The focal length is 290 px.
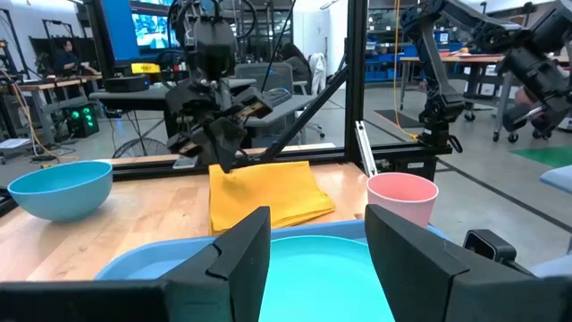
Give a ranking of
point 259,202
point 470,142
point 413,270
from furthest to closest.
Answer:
point 470,142
point 259,202
point 413,270

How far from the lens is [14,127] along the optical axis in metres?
3.911

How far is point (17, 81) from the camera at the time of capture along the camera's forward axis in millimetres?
3892

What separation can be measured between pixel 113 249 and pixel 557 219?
2903mm

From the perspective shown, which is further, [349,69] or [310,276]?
[349,69]

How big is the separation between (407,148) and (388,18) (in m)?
5.712

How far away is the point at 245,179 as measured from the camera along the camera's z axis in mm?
558

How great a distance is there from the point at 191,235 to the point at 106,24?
3.131 ft

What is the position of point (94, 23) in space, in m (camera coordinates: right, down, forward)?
(-0.698, -0.505, 1.029)

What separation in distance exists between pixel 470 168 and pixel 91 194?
11.700 ft

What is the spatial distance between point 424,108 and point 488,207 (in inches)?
84.05

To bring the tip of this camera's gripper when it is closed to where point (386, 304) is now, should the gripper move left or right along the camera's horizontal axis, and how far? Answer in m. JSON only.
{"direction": "right", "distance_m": 0.095}

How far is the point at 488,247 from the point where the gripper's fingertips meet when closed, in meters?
0.320

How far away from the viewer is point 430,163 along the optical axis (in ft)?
2.601

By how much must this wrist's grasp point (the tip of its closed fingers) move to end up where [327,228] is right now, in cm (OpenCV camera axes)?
(4.8, 7.7, 32.3)

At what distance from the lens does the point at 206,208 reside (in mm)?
542

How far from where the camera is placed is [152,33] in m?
1.153

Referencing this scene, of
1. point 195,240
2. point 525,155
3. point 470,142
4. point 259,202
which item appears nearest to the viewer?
point 195,240

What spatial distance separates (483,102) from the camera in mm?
5143

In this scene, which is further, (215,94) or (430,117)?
(430,117)

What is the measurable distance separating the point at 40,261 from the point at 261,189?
13.72 inches

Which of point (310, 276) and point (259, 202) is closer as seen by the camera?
point (310, 276)

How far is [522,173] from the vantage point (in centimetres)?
300.3

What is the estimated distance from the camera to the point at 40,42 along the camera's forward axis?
169.51 inches

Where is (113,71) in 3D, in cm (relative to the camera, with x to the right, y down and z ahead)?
(-68.2, -36.1, 111.5)

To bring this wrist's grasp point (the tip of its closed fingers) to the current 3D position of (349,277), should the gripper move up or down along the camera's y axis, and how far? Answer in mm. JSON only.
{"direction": "down", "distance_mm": 118}

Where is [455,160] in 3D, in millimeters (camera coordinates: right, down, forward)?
(1990, -42, 3426)
